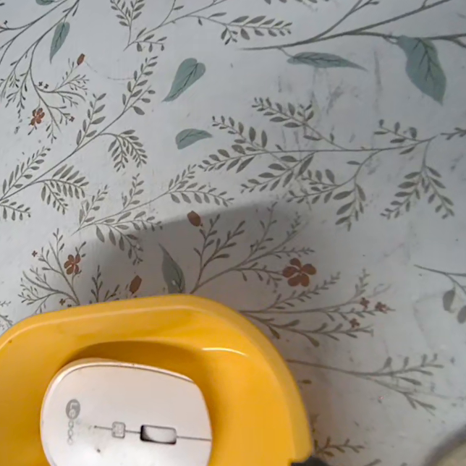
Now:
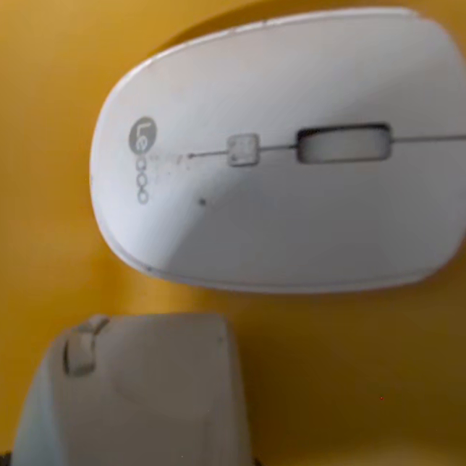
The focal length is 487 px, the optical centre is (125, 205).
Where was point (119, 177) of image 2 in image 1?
[58, 427]
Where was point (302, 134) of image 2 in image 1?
[142, 427]
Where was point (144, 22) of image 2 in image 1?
[78, 346]
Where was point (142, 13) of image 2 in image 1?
[78, 344]
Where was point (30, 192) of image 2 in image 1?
[8, 427]
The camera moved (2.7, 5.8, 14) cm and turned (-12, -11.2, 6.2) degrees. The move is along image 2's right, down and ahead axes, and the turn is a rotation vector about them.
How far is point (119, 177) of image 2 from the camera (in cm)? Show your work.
Match in image 1: (58, 427)
Lens distortion: small, but non-square pixels can throw off triangulation
Depth by eye ~ 12.6 cm
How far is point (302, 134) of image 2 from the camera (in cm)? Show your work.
Match in image 1: (142, 427)
Lens distortion: small, but non-square pixels can throw off triangulation
Depth by eye ~ 10.1 cm
